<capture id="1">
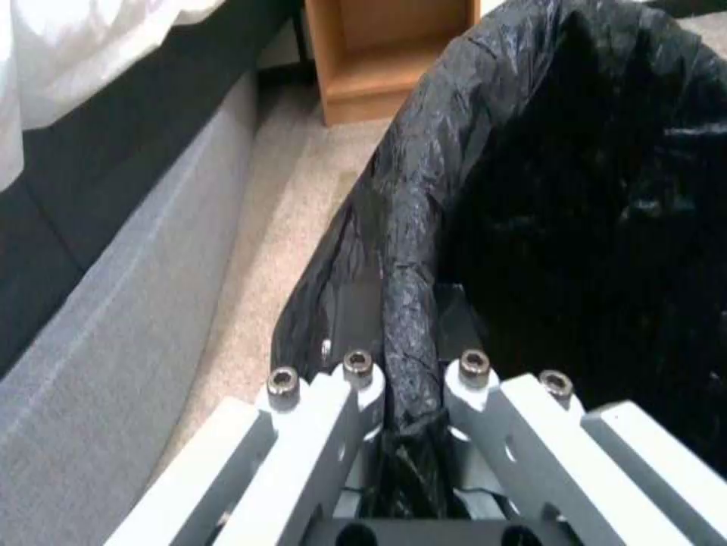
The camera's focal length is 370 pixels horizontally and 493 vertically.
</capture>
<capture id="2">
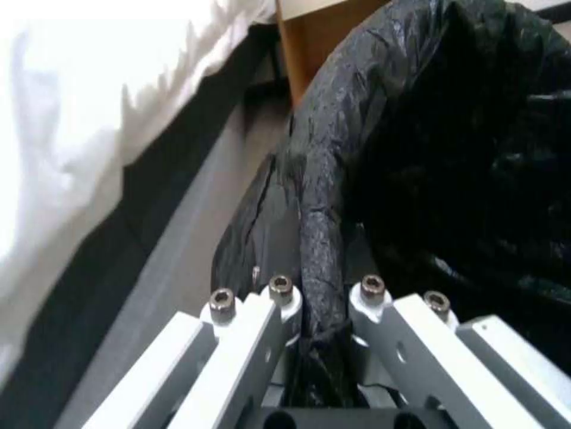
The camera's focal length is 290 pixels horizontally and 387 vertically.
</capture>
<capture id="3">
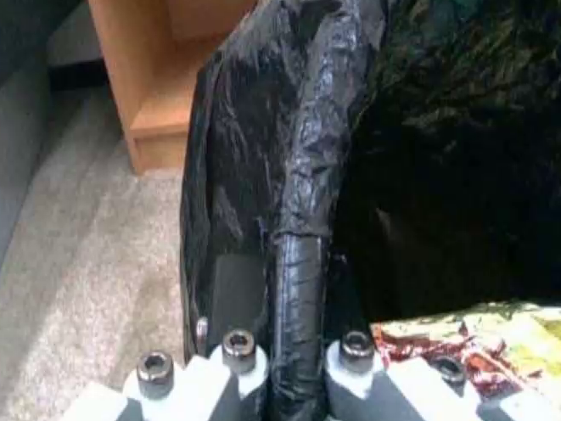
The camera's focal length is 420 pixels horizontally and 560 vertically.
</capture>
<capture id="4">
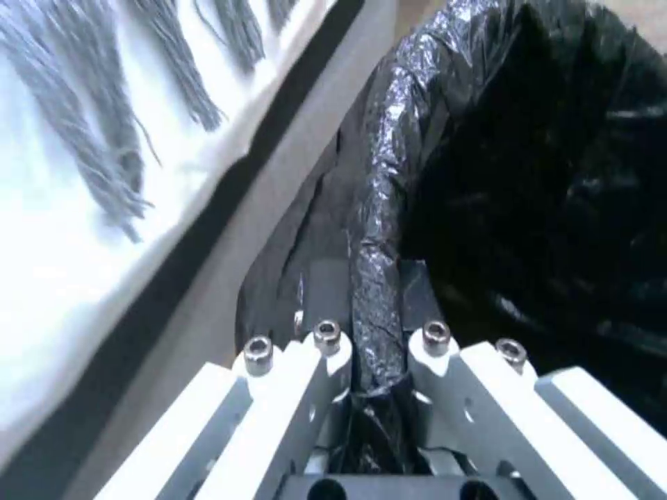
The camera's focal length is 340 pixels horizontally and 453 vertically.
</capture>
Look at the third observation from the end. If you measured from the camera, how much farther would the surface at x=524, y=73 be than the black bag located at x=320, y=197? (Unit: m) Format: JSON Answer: {"value_m": 0.034}
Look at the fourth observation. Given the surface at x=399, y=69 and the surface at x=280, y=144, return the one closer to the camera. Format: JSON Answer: {"value": "surface at x=399, y=69"}
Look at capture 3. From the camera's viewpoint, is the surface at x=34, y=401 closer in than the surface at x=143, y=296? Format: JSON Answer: {"value": true}
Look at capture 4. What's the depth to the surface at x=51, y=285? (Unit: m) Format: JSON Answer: {"value_m": 0.206}
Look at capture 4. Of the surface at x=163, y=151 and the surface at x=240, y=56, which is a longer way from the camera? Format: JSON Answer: {"value": "surface at x=240, y=56"}
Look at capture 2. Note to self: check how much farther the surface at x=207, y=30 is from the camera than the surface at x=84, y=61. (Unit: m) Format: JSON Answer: {"value_m": 0.234}
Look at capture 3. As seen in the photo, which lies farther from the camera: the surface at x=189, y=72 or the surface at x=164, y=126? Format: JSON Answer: {"value": "surface at x=189, y=72"}
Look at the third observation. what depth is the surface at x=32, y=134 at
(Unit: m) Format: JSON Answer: {"value_m": 0.742}
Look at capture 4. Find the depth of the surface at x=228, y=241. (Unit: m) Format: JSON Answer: {"value_m": 0.424}
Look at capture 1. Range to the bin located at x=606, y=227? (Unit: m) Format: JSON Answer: {"value_m": 0.184}
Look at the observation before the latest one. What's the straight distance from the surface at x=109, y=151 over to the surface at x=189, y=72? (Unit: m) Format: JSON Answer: {"value_m": 0.184}
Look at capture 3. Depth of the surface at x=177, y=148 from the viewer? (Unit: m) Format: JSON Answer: {"value_m": 0.674}
